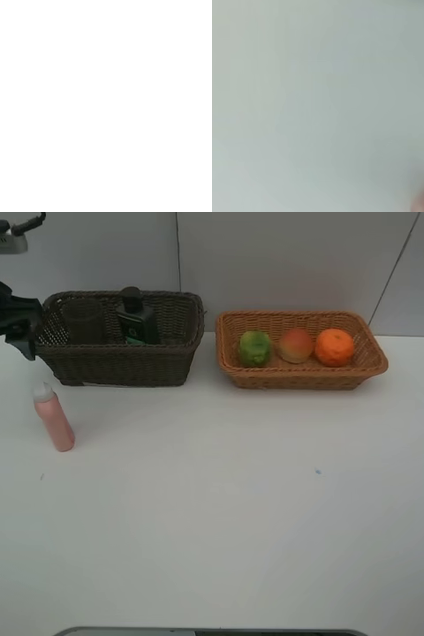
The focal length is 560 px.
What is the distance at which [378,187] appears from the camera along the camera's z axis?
280 millimetres

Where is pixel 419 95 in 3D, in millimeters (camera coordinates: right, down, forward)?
(51, -5, 281)

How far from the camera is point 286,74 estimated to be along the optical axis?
287mm

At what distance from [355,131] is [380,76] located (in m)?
0.03

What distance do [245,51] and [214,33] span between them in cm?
1.8

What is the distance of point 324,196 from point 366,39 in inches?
3.25

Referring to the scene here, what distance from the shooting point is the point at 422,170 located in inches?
10.99

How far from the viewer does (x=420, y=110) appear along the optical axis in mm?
281

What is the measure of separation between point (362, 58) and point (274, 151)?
65mm

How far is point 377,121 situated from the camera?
11.10 inches

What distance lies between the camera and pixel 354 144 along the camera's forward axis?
0.28 meters

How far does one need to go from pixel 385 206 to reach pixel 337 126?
0.05 meters

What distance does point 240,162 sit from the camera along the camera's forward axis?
0.937ft

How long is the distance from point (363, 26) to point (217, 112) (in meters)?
0.09

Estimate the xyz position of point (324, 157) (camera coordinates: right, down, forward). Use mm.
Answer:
(3, 26, 283)

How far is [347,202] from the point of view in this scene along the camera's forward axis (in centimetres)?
28.1

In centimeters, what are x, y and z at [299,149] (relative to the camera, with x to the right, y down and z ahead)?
(-1.0, 2.2, 28.4)

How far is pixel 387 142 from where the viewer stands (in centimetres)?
28.1
